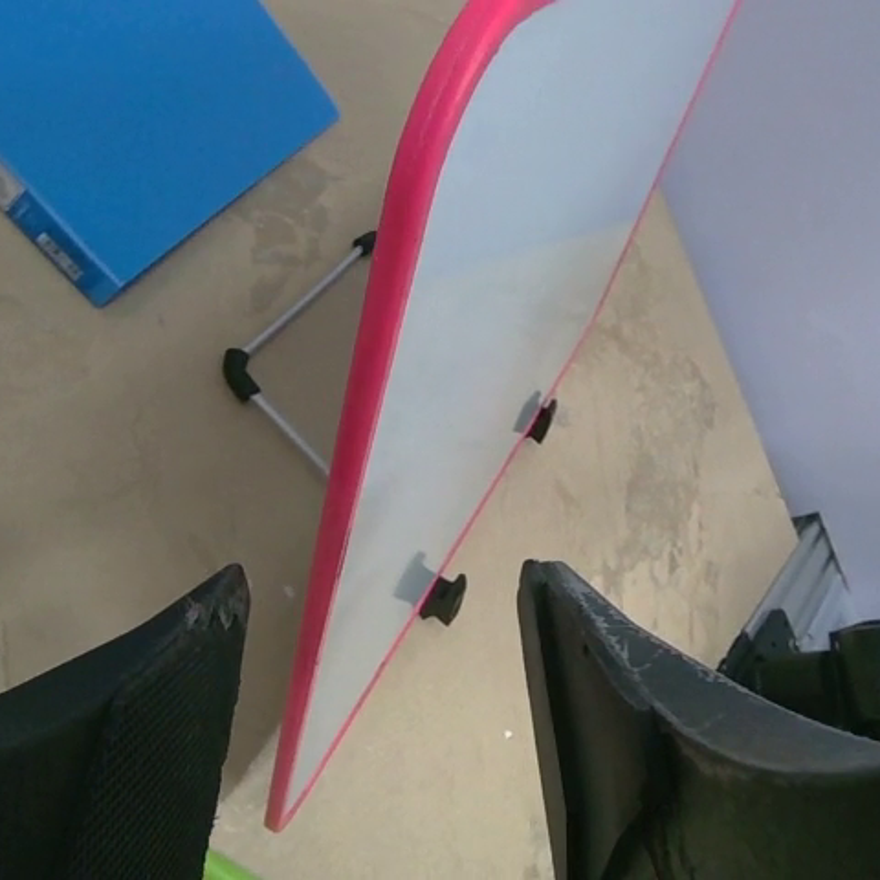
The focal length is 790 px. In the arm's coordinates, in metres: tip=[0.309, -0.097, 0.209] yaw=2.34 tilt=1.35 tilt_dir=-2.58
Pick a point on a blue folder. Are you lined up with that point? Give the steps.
Blue folder: pixel (118, 109)
Where the gripper would land if it went straight down: (31, 688)
Error right in the picture ~ -0.025 m (as if seen from straight overhead; perspective puts the point's pixel right of the landing spot)
Error up in the picture ~ 0.248 m
Picture right, in the arm's axes = (cos(yaw), sin(yaw)) = (cos(2.34), sin(2.34)) = (-0.696, 0.718)
Picture up, in the arm's axes = (-sin(yaw), cos(yaw)) = (-0.718, -0.696)
Move = error right * picture right + error up * picture up = -0.025 * (-0.696, 0.718) + 0.248 * (-0.718, -0.696) = (-0.161, -0.191) m
Goal = tip + move = (0.309, -0.097) + (-0.161, -0.191) = (0.148, -0.288) m
Distance to move = sqrt((-0.161)**2 + (-0.191)**2) = 0.250 m
Lined up (within 0.02 m)? 0.250 >= 0.02, so no
